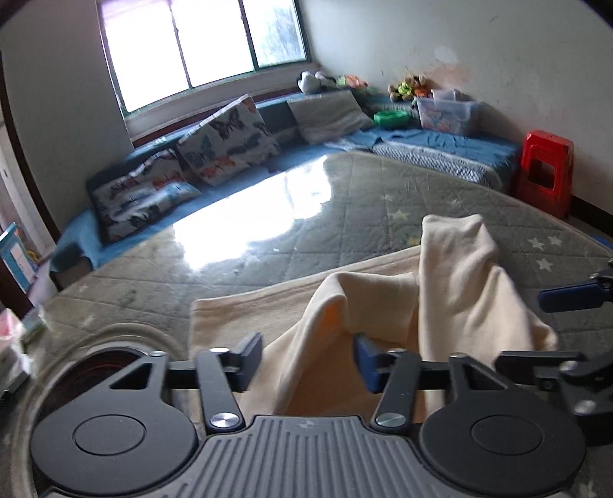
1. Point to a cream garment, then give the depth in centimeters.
(x=345, y=306), 16.9 centimeters
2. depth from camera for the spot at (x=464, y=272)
Somewhere near 21.6 centimeters.
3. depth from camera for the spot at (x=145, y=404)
Roughly 6.0 centimeters.
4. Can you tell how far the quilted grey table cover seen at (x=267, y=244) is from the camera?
I'd say 34.6 centimeters.
